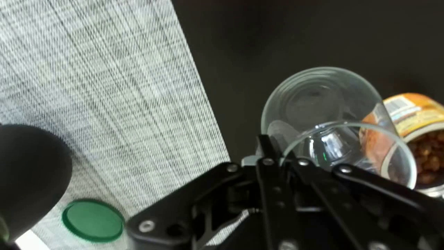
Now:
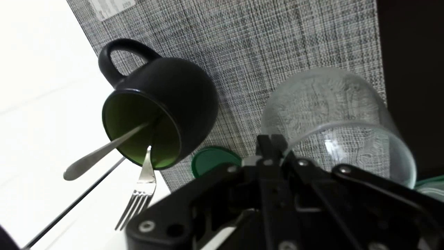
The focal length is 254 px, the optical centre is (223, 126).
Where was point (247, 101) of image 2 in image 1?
[106, 156]
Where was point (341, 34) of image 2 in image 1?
[176, 98]
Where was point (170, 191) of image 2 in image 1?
[47, 247]
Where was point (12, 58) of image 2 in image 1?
out of view
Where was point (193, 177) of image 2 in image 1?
[69, 230]
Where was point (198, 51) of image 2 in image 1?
[43, 112]
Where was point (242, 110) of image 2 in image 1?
[104, 164]
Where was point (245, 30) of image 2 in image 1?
[87, 94]
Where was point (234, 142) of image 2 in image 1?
[103, 193]
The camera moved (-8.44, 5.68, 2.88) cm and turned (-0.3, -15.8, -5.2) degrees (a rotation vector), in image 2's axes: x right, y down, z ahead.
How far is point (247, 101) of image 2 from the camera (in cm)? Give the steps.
Same point in image 1: (106, 156)
Lens distortion: small
Without the rotation = (106, 156) rotated by (0.3, 15.8, 5.2) degrees = (181, 145)
Shift in x = 181 − 247 = -66 px
Pixels from centre = 181 − 223 = -42 px
Depth = (focal length × move right − pixels from centre × move ahead) / shift = (254 × (-8.44) − (-42) × 2.88) / (-66) = (-2143.76 − (-120.96)) / (-66) = -2022.8 / (-66) = 30.6 cm
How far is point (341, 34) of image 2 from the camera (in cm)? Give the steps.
Same point in image 1: (176, 98)
Lens distortion: small
Without the rotation = (176, 98) rotated by (0.3, 15.8, 5.2) degrees = (249, 96)
Shift in x = 249 − 341 = -92 px
Pixels from centre = 249 − 223 = 26 px
Depth = (focal length × move right − pixels from centre × move ahead) / shift = (254 × (-8.44) − 26 × 2.88) / (-92) = (-2143.76 − 74.88) / (-92) = -2218.64 / (-92) = 24.1 cm
